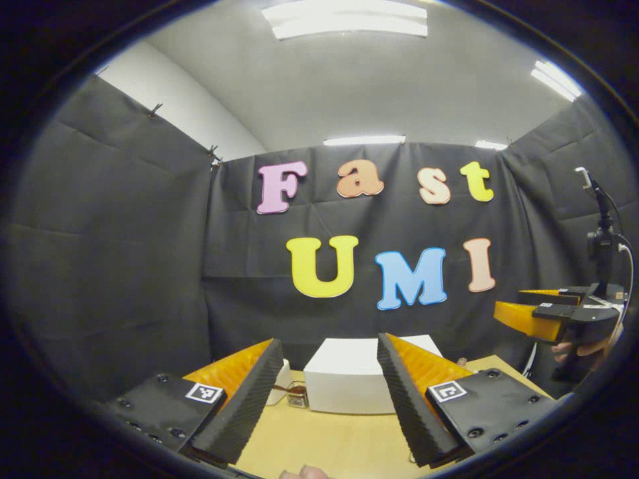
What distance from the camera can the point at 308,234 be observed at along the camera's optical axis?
40.53 inches

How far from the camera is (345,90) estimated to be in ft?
5.804

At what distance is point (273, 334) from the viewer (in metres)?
0.921

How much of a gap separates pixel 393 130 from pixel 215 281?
117.98 inches

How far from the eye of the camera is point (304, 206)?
3.528 feet

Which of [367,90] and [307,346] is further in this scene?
[367,90]

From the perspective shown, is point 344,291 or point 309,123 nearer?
point 344,291

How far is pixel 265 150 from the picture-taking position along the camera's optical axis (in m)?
2.918

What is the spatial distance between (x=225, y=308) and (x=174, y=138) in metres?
1.125

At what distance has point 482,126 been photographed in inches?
77.51

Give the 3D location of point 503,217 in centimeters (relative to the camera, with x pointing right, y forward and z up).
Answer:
(111.3, 90.2, 15.6)

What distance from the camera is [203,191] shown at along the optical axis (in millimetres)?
1099

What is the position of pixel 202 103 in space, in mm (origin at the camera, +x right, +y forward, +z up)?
(-1238, 1468, 1607)

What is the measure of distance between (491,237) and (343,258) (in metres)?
0.870

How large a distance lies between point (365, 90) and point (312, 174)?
1.719 meters

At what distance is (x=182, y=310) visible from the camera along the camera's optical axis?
0.782 m

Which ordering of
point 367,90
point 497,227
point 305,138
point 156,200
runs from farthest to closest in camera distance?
point 305,138 → point 367,90 → point 497,227 → point 156,200

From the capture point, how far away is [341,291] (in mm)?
948

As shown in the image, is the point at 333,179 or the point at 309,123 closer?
the point at 333,179

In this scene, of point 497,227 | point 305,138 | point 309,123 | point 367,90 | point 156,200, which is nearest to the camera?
point 156,200

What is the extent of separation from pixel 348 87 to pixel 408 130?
48.03 inches

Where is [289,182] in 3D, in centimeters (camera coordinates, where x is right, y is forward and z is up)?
(-17.0, 112.3, 36.0)

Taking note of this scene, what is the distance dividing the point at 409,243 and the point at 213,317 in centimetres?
110.0
